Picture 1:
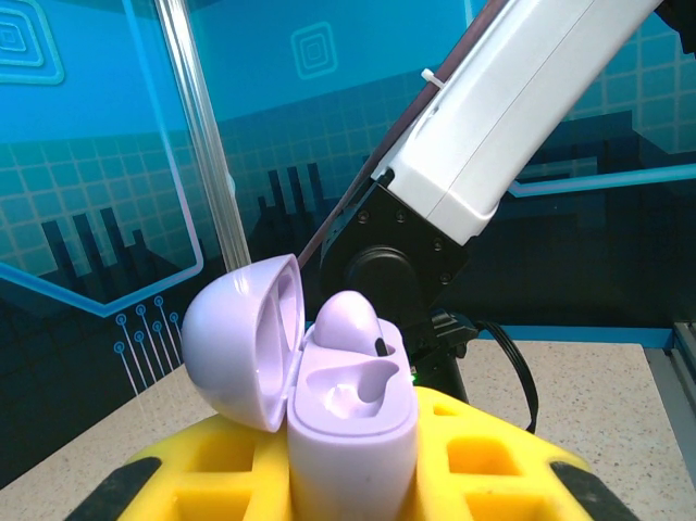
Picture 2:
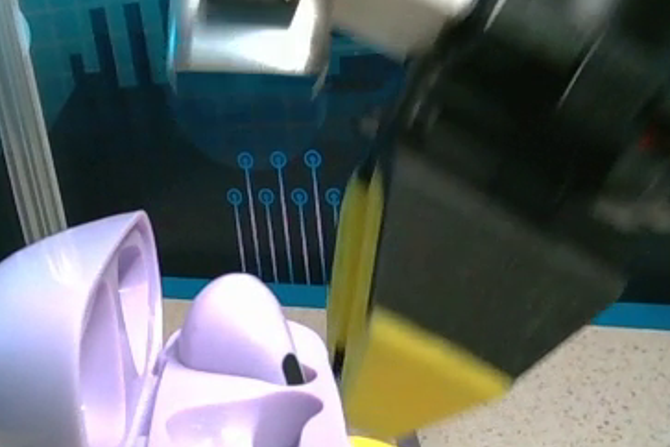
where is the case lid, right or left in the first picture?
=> Left
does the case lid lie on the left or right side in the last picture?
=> Left
